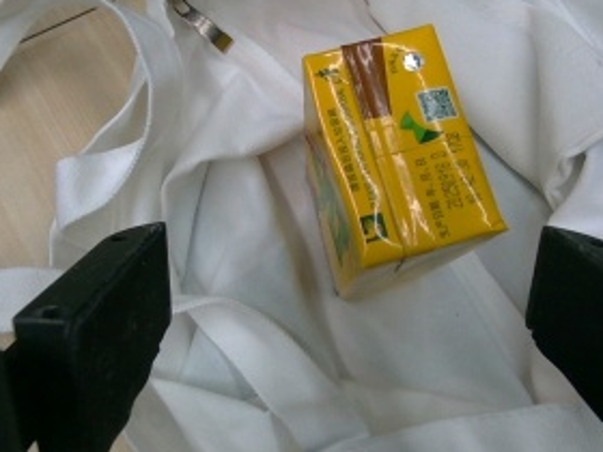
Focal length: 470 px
distance from camera to the spot at column 412, row 168? 123 millimetres.
distance camera the spot at column 498, row 158 244 millimetres.
At what distance from the camera does the carton at column 397, row 158 appear? 123 millimetres.
Where along the depth axis is the spot at column 459, row 177, counting from the camera? 121 millimetres.
Compare the spot at column 89, row 76 with the spot at column 235, row 384: which one is closer to the camera? The spot at column 235, row 384.
The spot at column 509, row 242 and the carton at column 397, row 158: distance? 137 millimetres.
Depth reading at the spot at column 3, row 239? 213 millimetres.
